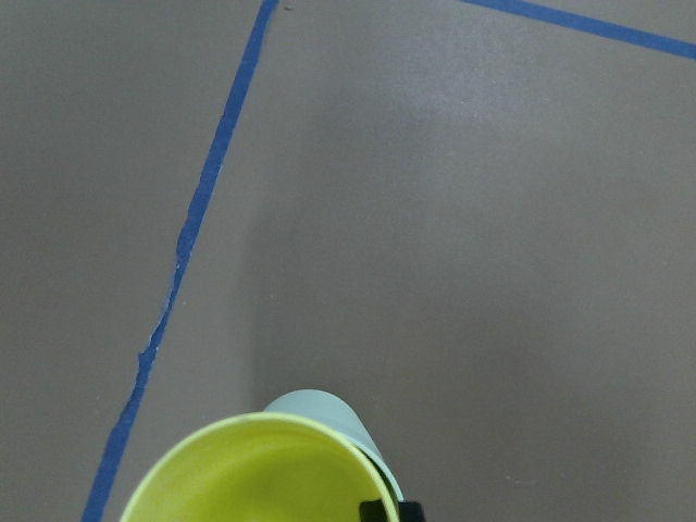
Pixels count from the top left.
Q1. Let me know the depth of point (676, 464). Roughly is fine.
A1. The camera is 10 inches from point (676, 464).

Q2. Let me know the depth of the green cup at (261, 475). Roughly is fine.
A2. The camera is 8 inches from the green cup at (261, 475).

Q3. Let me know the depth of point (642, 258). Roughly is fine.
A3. The camera is 11 inches from point (642, 258).

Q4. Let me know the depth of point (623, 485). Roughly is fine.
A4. The camera is 10 inches from point (623, 485).

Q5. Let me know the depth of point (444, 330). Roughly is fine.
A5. The camera is 11 inches from point (444, 330).

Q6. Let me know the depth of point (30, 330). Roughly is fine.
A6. The camera is 11 inches from point (30, 330).

